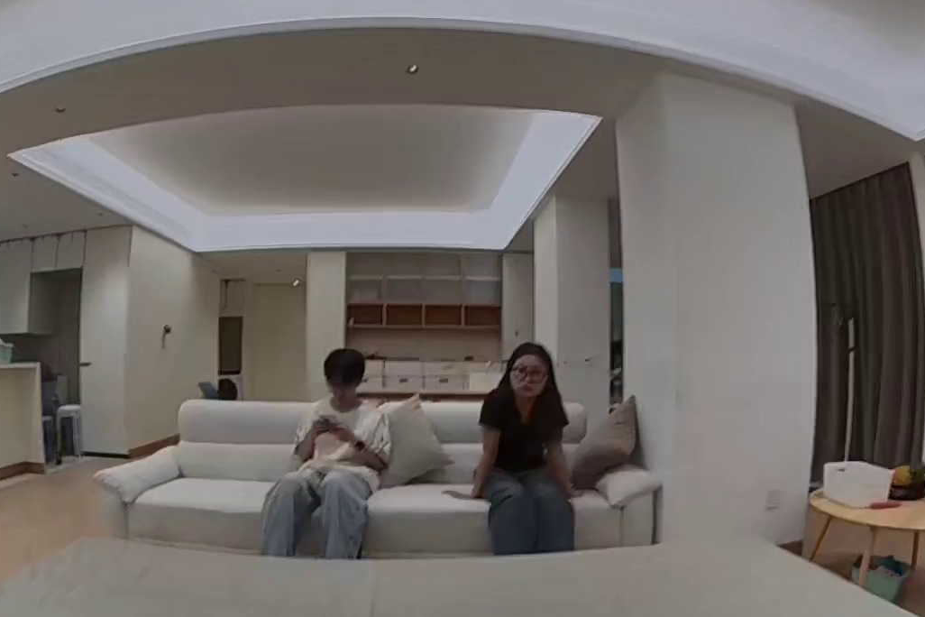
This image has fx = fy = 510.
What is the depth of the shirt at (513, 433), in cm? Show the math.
Actual span ~ 32.4 cm
Endpoints: (481, 426), (552, 443)
Apparent span = sqrt((552 - 481)**2 + (443 - 426)**2) = 73 px
Depth = focal length * actual span / apparent span = 510 * 32.4 / 73 = 226.4 cm
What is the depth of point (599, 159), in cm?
319.6
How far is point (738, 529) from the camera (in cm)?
212.3
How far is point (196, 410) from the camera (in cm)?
265.8
